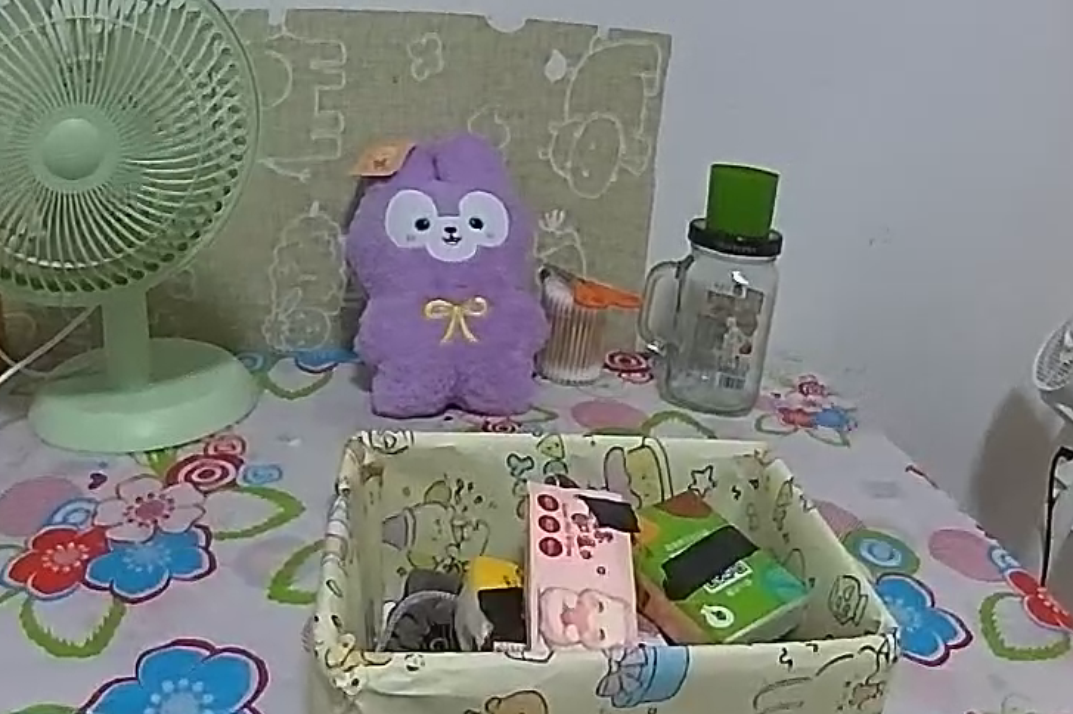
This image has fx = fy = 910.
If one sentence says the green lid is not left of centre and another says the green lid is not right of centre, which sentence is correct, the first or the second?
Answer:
the first
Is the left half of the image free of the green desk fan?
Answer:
no
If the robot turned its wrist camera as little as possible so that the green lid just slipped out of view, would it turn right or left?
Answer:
left
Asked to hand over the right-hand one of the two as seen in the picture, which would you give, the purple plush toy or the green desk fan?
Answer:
the purple plush toy
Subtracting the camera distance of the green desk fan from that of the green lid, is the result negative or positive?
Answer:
positive
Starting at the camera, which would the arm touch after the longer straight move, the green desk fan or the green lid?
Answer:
the green lid
